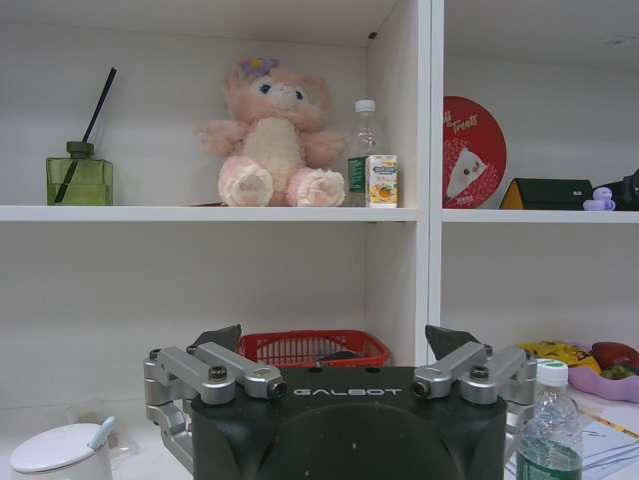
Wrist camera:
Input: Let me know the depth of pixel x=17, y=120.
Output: ~661 millimeters
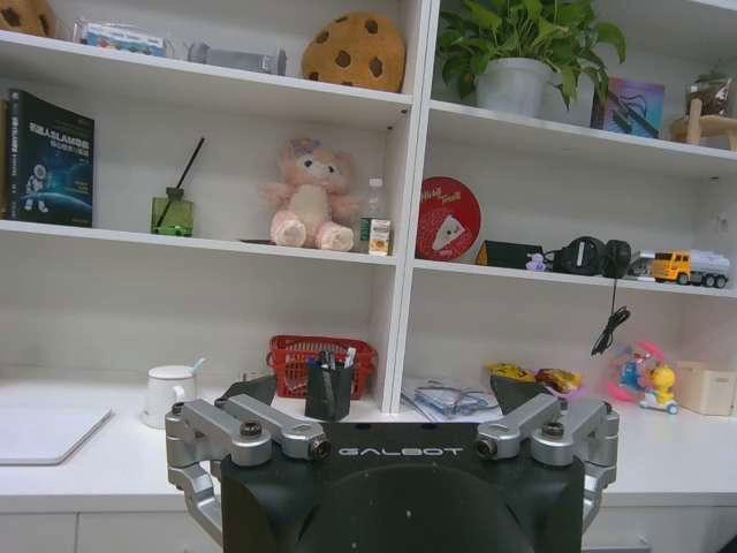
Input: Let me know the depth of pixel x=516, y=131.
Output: ~1062 millimeters
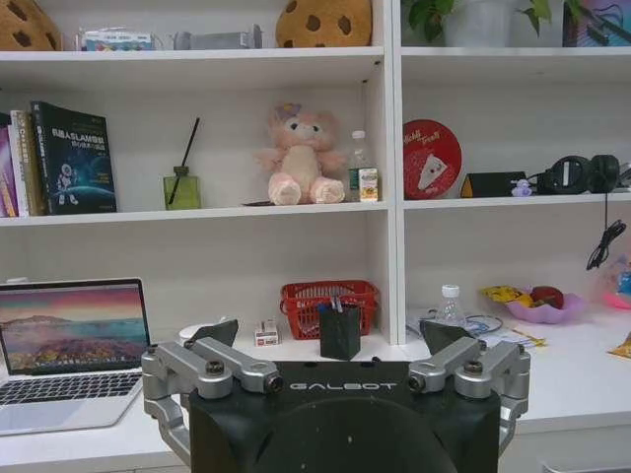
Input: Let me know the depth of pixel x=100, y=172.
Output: ~1008 millimeters
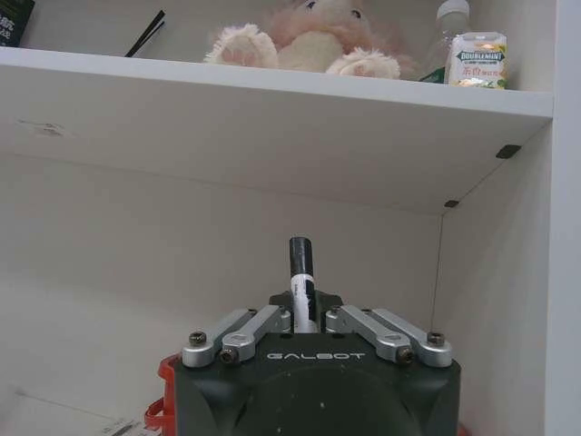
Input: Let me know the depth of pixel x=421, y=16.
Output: ~523 millimeters
